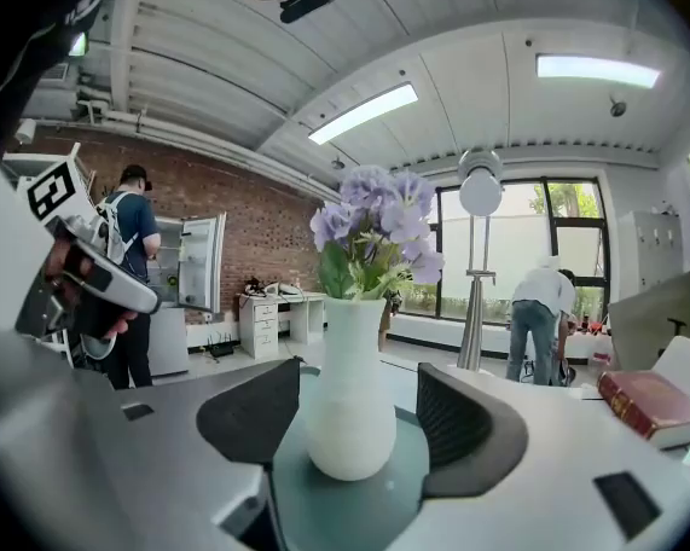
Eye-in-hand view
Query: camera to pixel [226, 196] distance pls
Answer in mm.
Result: 2171 millimetres
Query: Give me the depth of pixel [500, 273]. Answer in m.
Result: 2.018 metres
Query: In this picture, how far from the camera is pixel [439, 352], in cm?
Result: 227.3 centimetres
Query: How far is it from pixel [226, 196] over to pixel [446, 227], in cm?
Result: 324.4 centimetres
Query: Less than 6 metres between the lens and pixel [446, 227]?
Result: yep
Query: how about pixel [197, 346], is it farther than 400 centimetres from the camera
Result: nope
